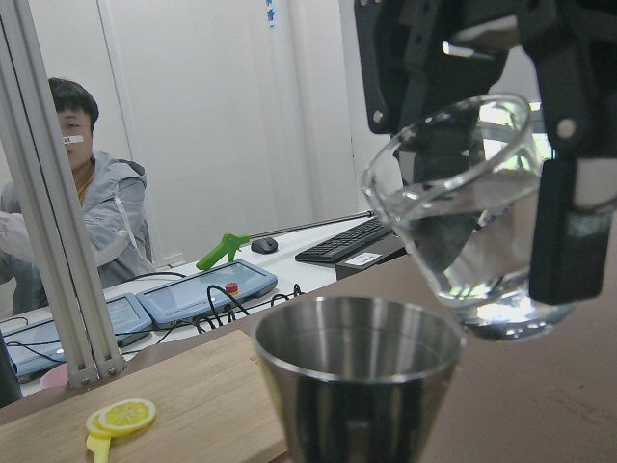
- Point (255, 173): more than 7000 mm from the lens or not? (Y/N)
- N
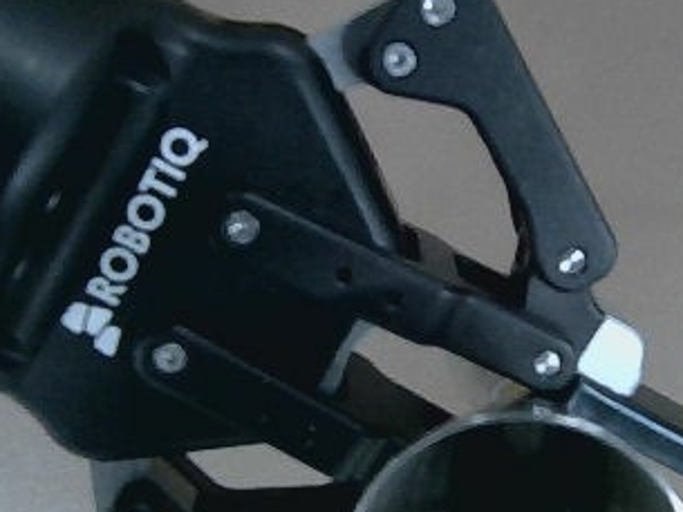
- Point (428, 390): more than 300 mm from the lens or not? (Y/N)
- Y
